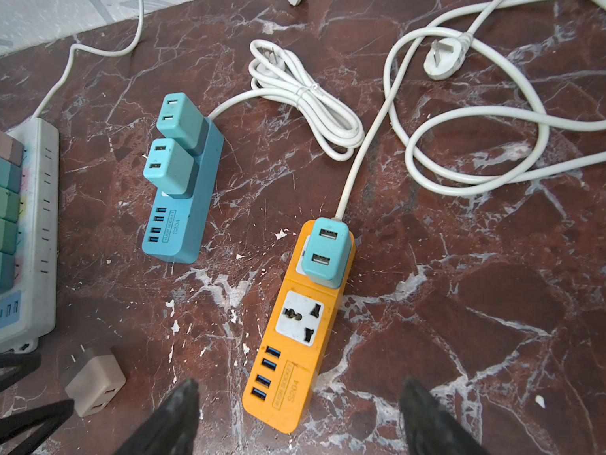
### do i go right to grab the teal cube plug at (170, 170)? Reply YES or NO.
NO.

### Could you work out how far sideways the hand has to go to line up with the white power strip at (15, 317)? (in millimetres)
Left: 315 mm.

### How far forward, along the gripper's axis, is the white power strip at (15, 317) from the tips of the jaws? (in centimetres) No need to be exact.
Approximately 16 cm.

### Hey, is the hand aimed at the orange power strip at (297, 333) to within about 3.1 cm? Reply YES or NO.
NO.

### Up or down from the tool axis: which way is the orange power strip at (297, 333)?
Down.

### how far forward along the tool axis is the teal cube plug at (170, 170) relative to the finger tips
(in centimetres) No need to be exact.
Approximately 19 cm.

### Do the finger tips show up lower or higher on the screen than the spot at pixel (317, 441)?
Higher.

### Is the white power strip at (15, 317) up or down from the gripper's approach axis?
Down.

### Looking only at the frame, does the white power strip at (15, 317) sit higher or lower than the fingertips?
Higher.

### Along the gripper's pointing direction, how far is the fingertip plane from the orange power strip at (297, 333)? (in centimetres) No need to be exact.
Approximately 10 cm.

